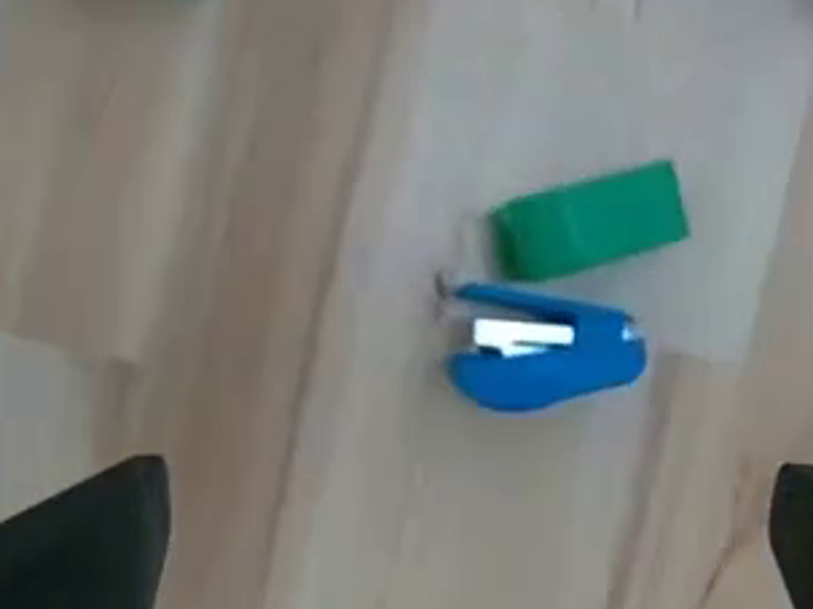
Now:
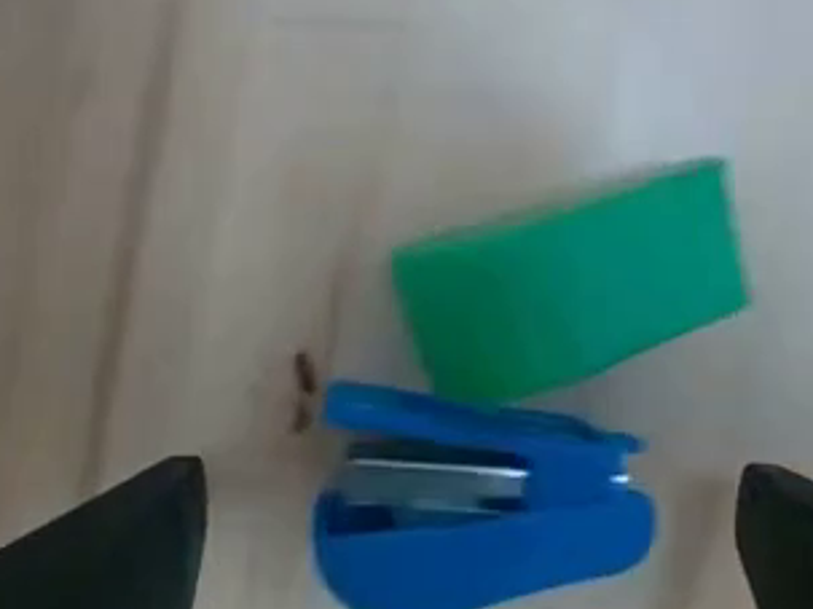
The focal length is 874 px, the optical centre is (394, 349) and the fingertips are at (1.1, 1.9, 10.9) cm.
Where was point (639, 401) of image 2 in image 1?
[631, 294]
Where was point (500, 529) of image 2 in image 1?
[559, 357]
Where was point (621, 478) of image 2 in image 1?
[626, 333]
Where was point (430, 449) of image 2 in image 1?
[519, 314]
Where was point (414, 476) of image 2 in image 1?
[511, 328]
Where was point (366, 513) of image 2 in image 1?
[484, 349]
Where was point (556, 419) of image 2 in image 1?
[586, 301]
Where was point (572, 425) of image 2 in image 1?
[597, 300]
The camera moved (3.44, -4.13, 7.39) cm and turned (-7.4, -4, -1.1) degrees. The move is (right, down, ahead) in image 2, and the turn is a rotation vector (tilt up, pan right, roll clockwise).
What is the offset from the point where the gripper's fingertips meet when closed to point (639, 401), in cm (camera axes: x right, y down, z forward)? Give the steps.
Match in image 1: (631, 294)
Lens distortion: small
Without the rotation = (631, 294) rotated by (7.4, 4, 1.1) degrees = (705, 182)
Disparity in y = 182 - 401 = -219 px
Pixels from centre = 182 - 349 = -167 px
Depth = (focal length · move down - pixels from centre · move ahead) / disparity = (874 · (-4.13) - (-167) · 7.39) / (-219) = (-3609.62 - (-1234.13)) / (-219) = -2375.49 / (-219) = 10.8 cm
Right of the camera = (x - centre x) · depth / focal length = (639 - 394) · 10.8 / 874 = 3.0 cm
Down from the camera = (y - centre y) · depth / focal length = (401 - 349) · 10.8 / 874 = 0.6 cm
Offset = (right, down, depth) - fingertips = (3.0, 0.6, 10.8) - (1.1, 1.9, 10.9) = (1.9, -1.3, -0.1) cm
Between the fingers? maybe
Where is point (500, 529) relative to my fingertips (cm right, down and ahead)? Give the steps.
Match in image 1: (559, 357)
Lens distortion: small
Without the rotation = (559, 357) rotated by (7.4, 4, 1.1) degrees = (626, 247)
Disparity in y = 247 - 529 = -282 px
Pixels from centre = 247 - 349 = -102 px
Depth = (focal length · move down - pixels from centre · move ahead) / disparity = (874 · (-4.13) - (-102) · 7.39) / (-282) = (-3609.62 - (-753.78)) / (-282) = -2855.84 / (-282) = 10.1 cm
Right of the camera = (x - centre x) · depth / focal length = (500 - 394) · 10.1 / 874 = 1.2 cm
Down from the camera = (y - centre y) · depth / focal length = (529 - 349) · 10.1 / 874 = 2.1 cm
Offset = (right, down, depth) - fingertips = (1.2, 2.1, 10.1) - (1.1, 1.9, 10.9) = (0.1, 0.2, -0.8) cm
Between the fingers? yes
